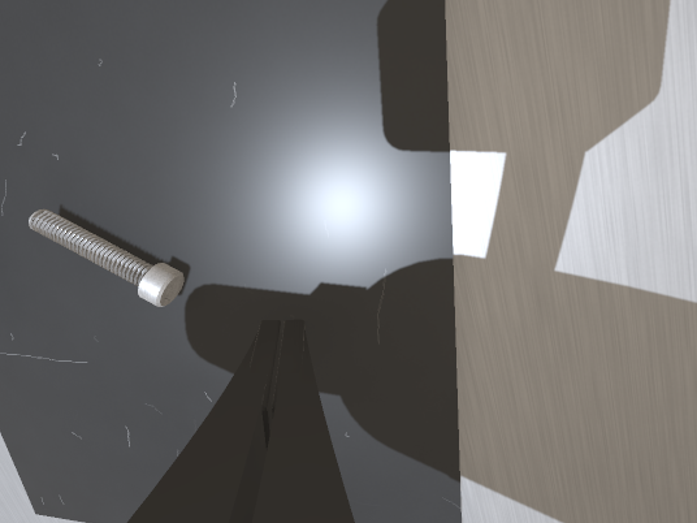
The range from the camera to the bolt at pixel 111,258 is 9.5 centimetres.
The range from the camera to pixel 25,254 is 11.0 centimetres.
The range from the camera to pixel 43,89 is 9.0 centimetres.
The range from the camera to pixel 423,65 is 7.7 centimetres.
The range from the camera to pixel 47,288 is 11.3 centimetres.
